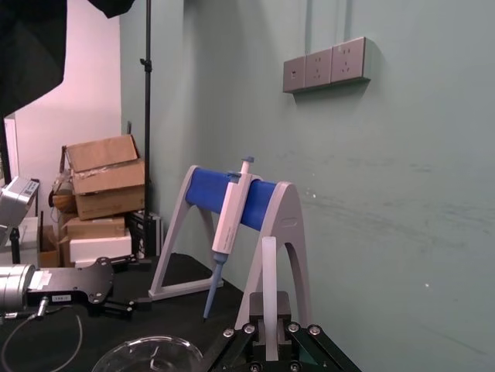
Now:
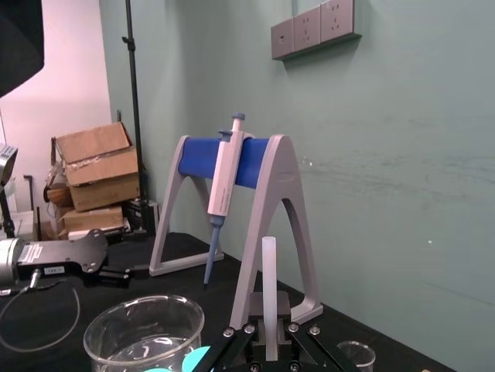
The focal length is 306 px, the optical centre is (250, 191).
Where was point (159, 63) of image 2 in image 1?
[173, 82]
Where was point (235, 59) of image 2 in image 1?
[247, 87]
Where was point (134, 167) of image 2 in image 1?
[141, 180]
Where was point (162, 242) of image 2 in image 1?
[164, 267]
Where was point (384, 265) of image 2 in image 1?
[380, 303]
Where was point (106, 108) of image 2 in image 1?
[117, 119]
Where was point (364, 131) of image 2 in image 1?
[368, 170]
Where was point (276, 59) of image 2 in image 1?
[287, 92]
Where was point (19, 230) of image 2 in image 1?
[23, 237]
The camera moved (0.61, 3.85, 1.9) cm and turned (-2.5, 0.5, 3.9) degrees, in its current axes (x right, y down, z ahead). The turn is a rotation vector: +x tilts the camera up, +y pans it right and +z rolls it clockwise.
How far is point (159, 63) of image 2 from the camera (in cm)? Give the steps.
Same point in image 1: (173, 82)
Lens distortion: small
With the camera's turn undone = (173, 82) rotated by (2.5, -0.5, -3.9) degrees = (161, 72)
Disparity in y = 72 - 63 = 9 px, too small to triangulate
Depth ~ 153.0 cm
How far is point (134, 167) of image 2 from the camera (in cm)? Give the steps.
Same point in image 1: (141, 180)
Lens distortion: small
With the camera's turn undone = (141, 180) rotated by (2.5, -0.5, -3.9) degrees = (137, 174)
Disparity in y = 174 - 167 = 7 px, too small to triangulate
Depth ~ 176.1 cm
